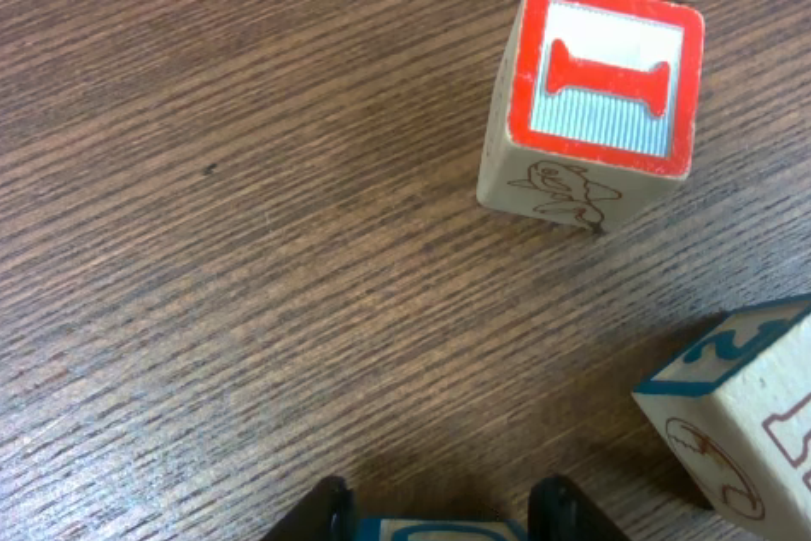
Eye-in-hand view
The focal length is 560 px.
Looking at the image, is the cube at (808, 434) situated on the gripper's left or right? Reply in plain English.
To bring the tool in line with the cube at (808, 434), nudge it right.

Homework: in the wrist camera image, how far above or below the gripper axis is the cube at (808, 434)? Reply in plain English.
From the hand camera's perspective, the cube at (808, 434) is offset from the gripper centerline by 2.0 centimeters up.

